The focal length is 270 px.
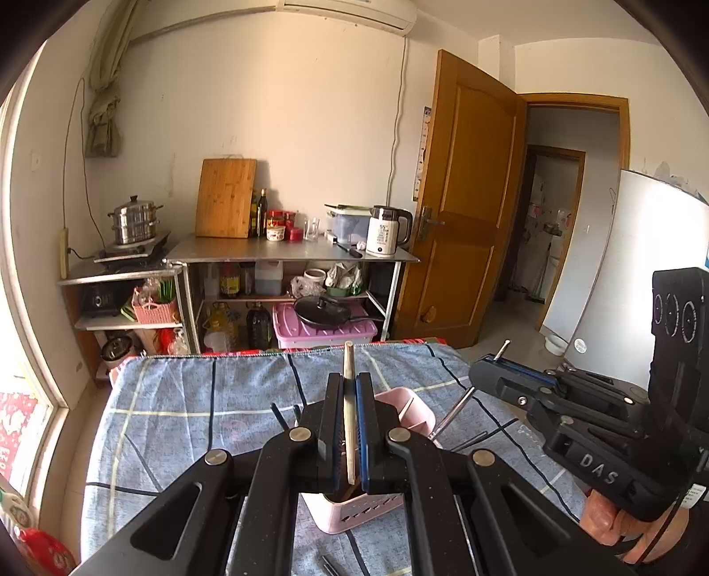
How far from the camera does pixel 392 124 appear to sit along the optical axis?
139.3 cm

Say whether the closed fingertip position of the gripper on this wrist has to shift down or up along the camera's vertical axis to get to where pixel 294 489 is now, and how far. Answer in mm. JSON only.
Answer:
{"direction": "down", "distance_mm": 17}

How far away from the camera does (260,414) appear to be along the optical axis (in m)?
0.413

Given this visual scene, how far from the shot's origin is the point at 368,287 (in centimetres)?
172.1

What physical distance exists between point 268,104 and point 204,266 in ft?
3.194

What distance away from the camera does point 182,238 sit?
1301 mm

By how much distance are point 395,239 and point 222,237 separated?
2.960ft

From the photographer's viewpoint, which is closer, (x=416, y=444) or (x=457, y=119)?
(x=416, y=444)

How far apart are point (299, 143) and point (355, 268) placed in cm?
82.0

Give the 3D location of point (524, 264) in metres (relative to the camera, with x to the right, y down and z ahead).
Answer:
(2.318, -0.617, 3.076)

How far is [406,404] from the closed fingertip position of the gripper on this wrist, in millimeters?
217

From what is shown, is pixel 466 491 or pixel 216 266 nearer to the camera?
pixel 466 491

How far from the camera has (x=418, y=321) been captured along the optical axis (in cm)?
170.9

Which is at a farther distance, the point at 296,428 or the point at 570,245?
the point at 570,245

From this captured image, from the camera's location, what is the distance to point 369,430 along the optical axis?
83mm

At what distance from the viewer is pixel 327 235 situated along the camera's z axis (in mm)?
1558

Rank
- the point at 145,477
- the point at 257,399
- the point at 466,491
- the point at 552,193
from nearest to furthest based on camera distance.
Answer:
the point at 466,491
the point at 145,477
the point at 257,399
the point at 552,193

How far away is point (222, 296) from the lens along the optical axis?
1.409 m

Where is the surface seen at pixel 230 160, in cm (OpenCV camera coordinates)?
(-64.9, -80.2, 119.6)

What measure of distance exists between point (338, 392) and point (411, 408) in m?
0.242

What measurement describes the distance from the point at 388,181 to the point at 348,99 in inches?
23.10

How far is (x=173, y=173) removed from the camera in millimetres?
1129

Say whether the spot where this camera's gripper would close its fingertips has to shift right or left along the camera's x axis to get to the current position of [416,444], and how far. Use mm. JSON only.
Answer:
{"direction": "right", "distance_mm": 20}

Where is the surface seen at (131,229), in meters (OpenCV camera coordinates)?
(-1.021, -0.375, 0.917)

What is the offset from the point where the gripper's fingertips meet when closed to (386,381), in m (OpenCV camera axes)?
(0.070, 0.108, 0.405)

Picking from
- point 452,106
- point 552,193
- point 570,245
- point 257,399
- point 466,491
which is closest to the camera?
point 466,491

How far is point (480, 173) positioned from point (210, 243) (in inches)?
60.93
